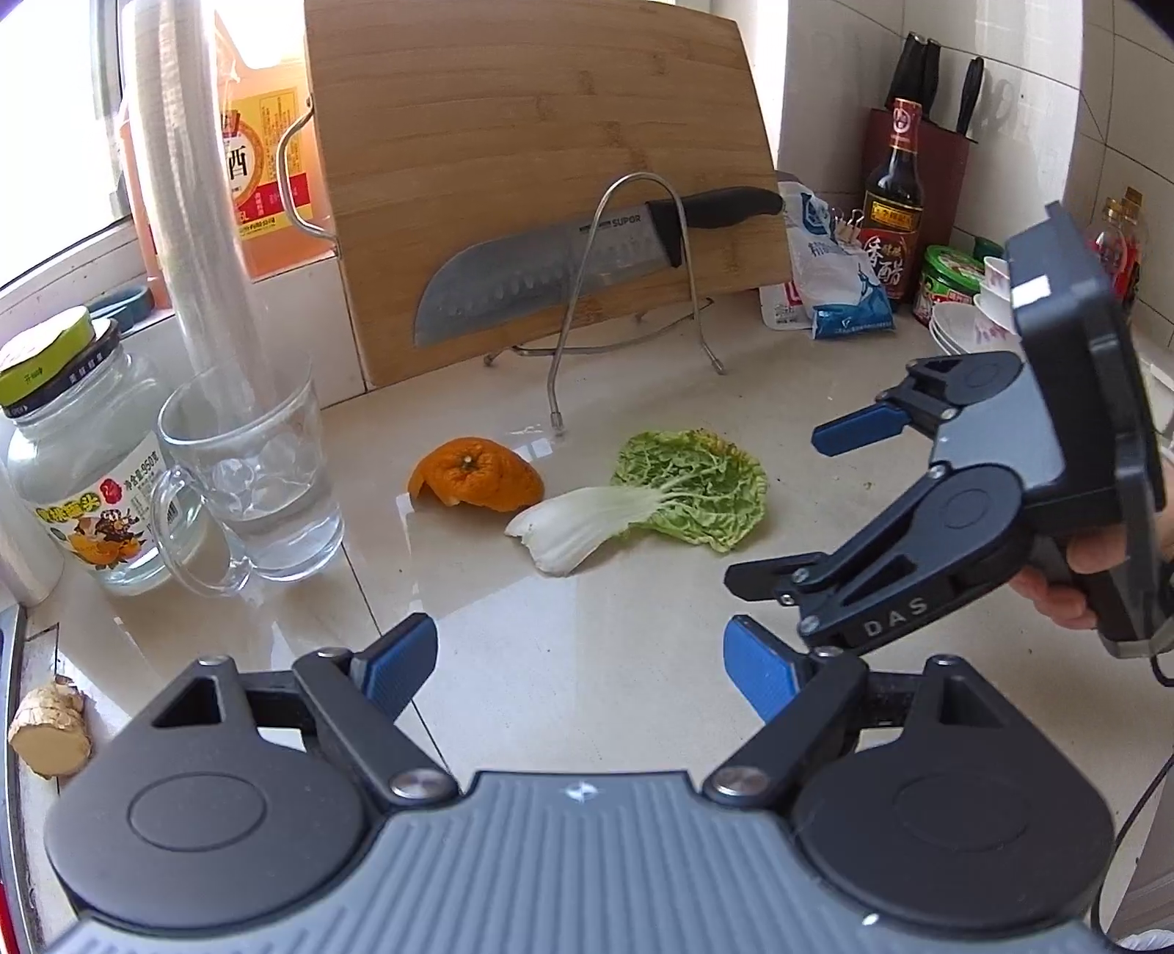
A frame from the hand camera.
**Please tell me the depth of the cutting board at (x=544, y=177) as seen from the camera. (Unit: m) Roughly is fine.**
0.29 m.

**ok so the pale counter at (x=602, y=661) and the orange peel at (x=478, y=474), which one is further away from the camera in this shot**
The orange peel.

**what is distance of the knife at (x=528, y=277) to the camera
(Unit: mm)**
300 mm.

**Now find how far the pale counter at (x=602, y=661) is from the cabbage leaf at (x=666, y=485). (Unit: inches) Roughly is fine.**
4 in.

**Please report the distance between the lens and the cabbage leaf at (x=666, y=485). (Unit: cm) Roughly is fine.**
29 cm.

